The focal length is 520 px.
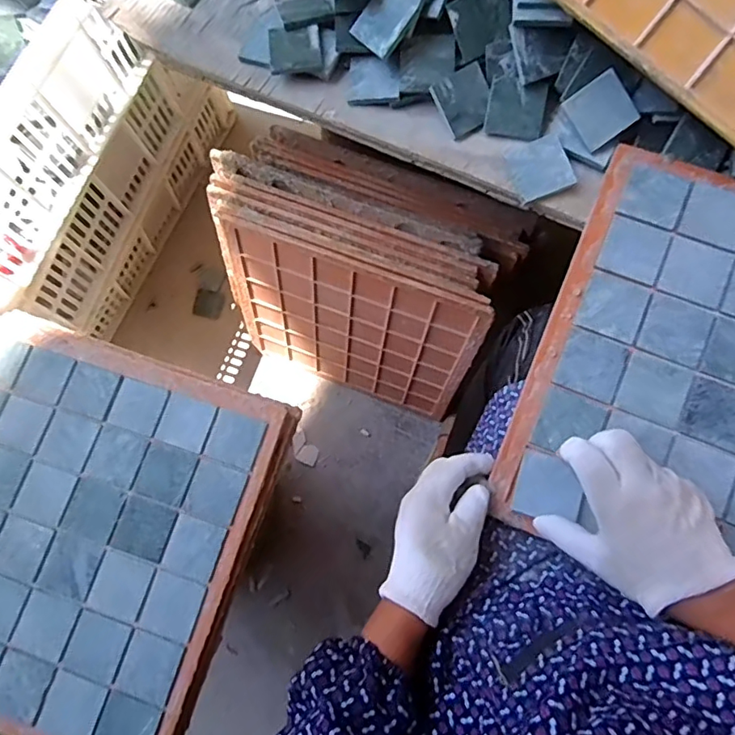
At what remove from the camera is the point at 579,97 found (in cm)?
43.9

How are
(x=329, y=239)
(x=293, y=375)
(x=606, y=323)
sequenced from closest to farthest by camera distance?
1. (x=606, y=323)
2. (x=329, y=239)
3. (x=293, y=375)

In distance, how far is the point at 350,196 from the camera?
0.609m

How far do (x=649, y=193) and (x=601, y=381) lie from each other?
0.536 ft

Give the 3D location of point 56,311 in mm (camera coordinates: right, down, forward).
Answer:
(-437, -79, 729)

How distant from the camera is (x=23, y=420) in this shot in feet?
1.671

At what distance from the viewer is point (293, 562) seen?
0.856 meters

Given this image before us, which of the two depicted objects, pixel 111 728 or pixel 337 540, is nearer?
pixel 111 728

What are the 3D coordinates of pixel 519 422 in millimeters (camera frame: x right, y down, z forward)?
(123, 44, 427)

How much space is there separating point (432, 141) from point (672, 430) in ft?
1.041

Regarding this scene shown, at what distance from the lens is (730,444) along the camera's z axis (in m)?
0.409

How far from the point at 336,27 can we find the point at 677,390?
17.05 inches

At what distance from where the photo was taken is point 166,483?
0.498 meters

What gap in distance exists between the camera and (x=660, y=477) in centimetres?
35.3

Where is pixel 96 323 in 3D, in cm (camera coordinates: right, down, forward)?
(-44.6, -7.2, 85.6)

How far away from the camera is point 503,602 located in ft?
1.258

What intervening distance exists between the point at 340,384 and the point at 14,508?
0.513 metres

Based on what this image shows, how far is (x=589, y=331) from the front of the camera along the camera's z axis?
0.431 meters

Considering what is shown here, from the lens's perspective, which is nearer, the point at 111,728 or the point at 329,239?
the point at 111,728

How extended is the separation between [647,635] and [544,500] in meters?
0.111

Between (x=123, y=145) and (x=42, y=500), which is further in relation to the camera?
(x=123, y=145)

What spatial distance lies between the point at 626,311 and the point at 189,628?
18.35 inches

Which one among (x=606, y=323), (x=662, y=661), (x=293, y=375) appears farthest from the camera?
(x=293, y=375)
